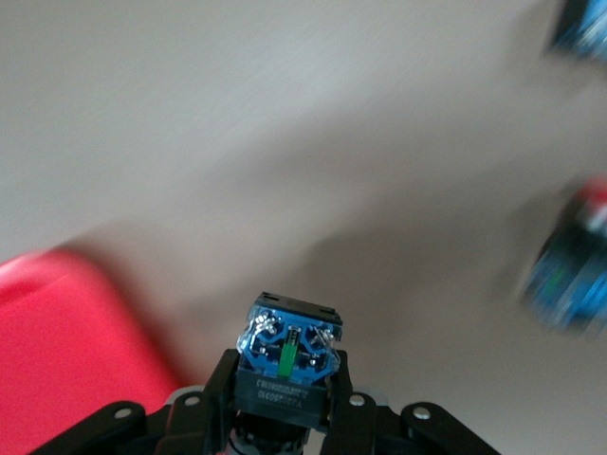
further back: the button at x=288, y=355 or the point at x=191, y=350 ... The point at x=191, y=350.
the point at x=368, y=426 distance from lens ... 10.2 centimeters.
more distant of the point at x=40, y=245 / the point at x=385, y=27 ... The point at x=40, y=245.
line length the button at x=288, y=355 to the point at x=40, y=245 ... 19.3 centimeters.
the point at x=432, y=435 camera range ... 9.8 centimeters.
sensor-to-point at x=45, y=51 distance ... 19.9 centimeters.
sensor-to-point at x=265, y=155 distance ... 21.2 centimeters.
